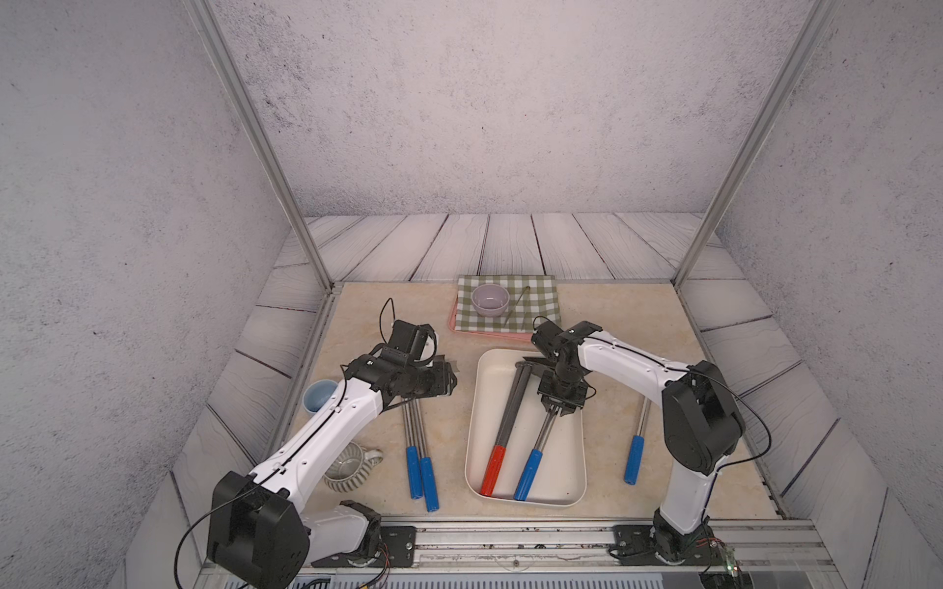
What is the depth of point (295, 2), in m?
0.718
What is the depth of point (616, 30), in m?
0.750
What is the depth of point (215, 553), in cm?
42.0
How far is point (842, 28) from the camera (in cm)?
69.9
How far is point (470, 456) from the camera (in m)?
0.864
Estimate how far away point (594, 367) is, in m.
0.642
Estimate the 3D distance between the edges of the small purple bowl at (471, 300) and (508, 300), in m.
0.111
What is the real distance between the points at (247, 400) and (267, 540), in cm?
56.9
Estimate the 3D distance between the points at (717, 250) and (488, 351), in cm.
72.8
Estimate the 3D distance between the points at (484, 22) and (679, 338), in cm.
94.5
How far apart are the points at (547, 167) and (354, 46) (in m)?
0.512
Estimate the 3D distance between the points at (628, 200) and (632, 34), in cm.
40.0
